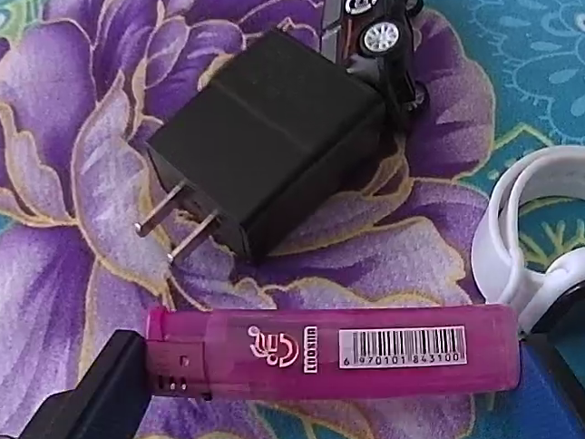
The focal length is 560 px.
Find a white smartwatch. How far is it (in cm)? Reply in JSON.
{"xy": [560, 236], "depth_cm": 15.0}
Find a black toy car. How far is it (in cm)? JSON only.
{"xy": [378, 20], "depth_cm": 15.4}
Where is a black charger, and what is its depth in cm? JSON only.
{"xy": [270, 145], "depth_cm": 13.6}
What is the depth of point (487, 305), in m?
0.118
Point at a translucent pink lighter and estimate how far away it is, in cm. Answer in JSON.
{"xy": [334, 354], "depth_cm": 11.1}
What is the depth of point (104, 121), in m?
0.166
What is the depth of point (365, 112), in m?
0.141
